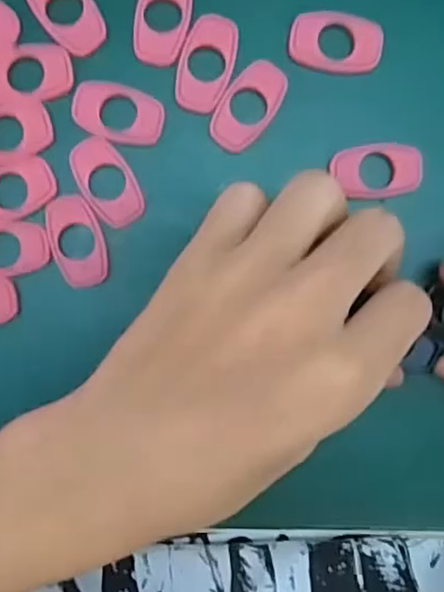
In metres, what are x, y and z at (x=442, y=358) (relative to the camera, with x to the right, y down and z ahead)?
(0.078, 0.023, 0.234)

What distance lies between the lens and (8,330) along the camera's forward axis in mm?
236

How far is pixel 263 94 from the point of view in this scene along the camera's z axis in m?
0.231

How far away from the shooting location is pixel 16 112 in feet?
0.741

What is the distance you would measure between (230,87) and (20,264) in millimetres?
97

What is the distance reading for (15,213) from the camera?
0.229 metres

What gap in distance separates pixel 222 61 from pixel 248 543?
0.255m

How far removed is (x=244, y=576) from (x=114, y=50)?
0.269 metres

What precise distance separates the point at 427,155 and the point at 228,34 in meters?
0.088

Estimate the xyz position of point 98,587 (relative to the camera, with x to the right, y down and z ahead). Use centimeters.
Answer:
(-7.0, 16.5, 35.2)

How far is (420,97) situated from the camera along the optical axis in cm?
24.8

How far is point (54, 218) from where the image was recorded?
0.751ft

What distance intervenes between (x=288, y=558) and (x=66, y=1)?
0.286m

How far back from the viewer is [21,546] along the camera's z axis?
17.7cm

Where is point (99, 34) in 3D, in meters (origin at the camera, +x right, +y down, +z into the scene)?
(-0.043, -0.090, 0.228)

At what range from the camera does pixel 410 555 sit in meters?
0.353

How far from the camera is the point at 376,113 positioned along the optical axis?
24.8cm
